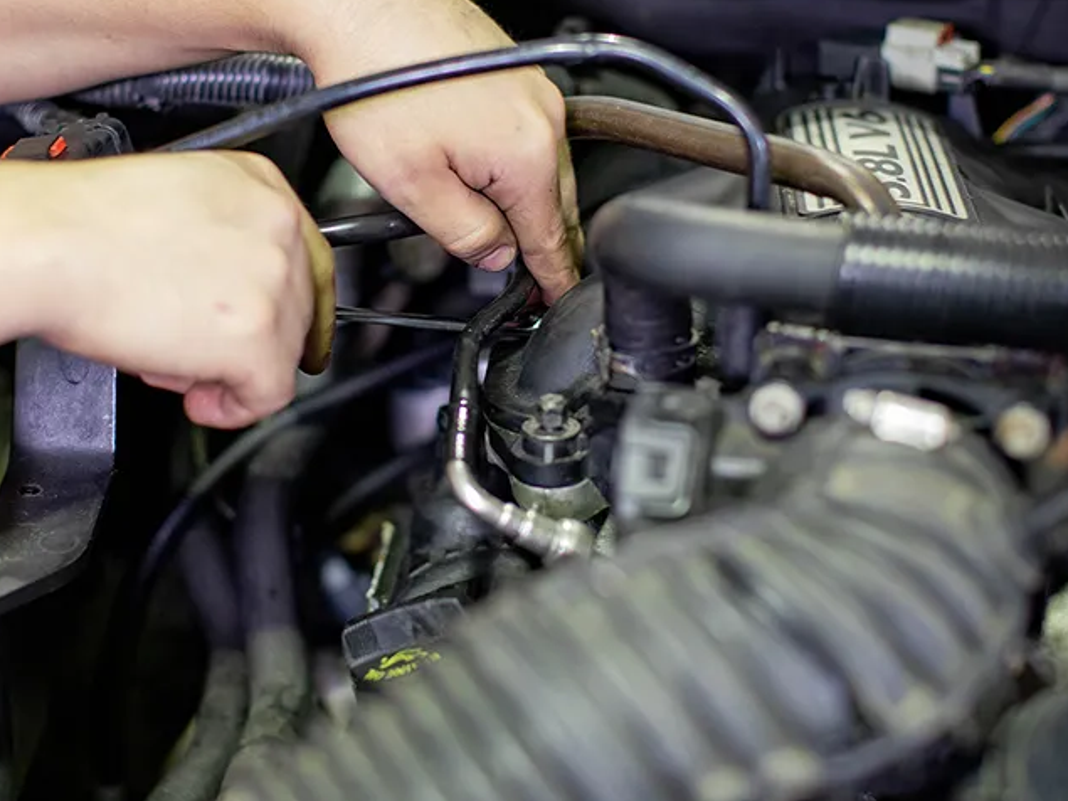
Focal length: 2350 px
**Question:** distance the screwdriver at [409, 320] and the metal fitting at [518, 519]
**Answer:** 23.2 cm

**Question:** I'd like the distance from the camera to the metal fitting at [518, 519].
**Answer:** 97.9 cm

**Question:** between the spot at [750, 593] and the screwdriver at [409, 320] which is further from camera
**Answer:** the screwdriver at [409, 320]

**Question:** Between the spot at [1009, 360] and the spot at [715, 628], how far is it?
**Answer:** 17.0 cm

**Question:** Estimate the camera's range to the spot at [456, 113].
**Answer:** 107.9 cm

**Question:** how far away is the spot at [1009, 360] from the camera in this shot
**Answer:** 89.0 cm

**Question:** How much distance lies between the spot at [750, 593] and the spot at [456, 113], point to point?
**Answer:** 33.7 cm

